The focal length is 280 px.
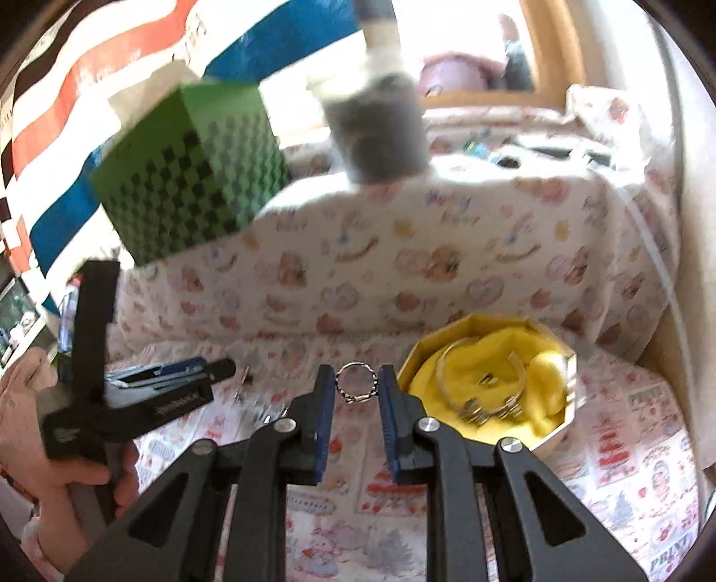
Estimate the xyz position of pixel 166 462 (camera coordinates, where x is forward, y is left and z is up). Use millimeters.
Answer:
(190, 190, -160)

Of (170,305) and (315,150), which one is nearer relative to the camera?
(315,150)

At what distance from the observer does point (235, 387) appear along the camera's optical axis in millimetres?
261

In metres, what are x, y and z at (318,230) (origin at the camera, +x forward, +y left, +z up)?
(0.214, 0.030, 0.057)

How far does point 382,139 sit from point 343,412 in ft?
0.707

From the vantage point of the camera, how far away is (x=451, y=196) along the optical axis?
0.566 feet

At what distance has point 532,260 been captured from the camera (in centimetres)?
18.9

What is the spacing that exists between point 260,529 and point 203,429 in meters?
0.239

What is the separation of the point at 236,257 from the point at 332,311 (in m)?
0.107

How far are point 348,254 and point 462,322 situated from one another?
107 mm

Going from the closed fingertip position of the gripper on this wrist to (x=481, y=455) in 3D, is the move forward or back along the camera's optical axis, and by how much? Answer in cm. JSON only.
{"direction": "back", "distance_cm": 6.1}

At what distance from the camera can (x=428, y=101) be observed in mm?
251

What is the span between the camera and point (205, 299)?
0.945 feet

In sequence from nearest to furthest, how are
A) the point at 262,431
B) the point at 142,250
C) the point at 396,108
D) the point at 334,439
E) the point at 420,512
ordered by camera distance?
the point at 262,431
the point at 420,512
the point at 396,108
the point at 334,439
the point at 142,250

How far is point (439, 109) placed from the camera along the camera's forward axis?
23.6 centimetres

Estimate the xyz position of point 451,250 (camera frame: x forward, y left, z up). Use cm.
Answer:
(20.4, -7.4, 4.0)

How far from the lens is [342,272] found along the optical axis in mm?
236

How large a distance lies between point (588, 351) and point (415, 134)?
25.1 centimetres

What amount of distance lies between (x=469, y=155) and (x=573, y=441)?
255mm

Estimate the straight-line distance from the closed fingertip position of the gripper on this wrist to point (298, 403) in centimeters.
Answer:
4.2

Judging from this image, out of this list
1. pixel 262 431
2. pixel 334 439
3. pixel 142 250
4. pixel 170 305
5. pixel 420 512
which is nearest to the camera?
pixel 262 431

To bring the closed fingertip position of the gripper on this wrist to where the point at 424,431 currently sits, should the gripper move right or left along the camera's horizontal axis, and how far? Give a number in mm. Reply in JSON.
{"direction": "right", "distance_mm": 20}

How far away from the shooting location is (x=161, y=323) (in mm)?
340

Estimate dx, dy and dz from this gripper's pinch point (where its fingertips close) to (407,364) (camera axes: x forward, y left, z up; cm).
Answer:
(6.2, -3.5, -0.8)

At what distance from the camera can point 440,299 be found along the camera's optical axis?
23.9 centimetres

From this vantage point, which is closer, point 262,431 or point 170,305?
point 262,431

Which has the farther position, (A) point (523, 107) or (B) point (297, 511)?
(A) point (523, 107)
